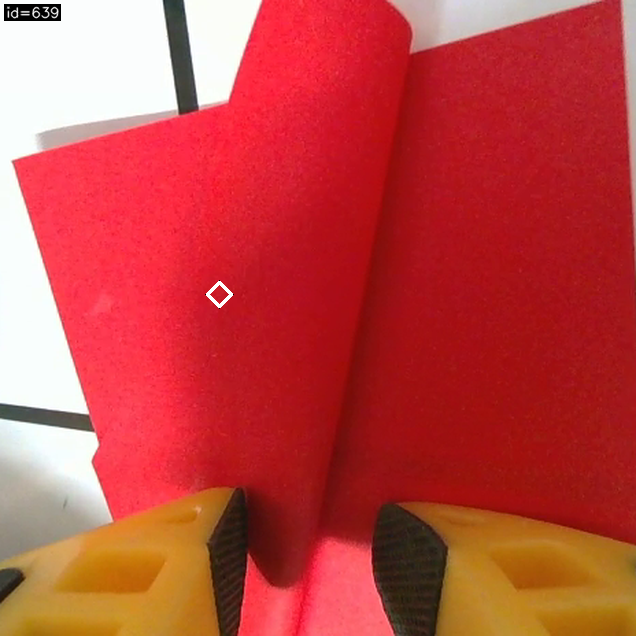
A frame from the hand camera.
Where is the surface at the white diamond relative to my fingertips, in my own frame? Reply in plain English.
0.016 m to the left, 0.040 m up and 0.003 m forward to reach the surface at the white diamond.

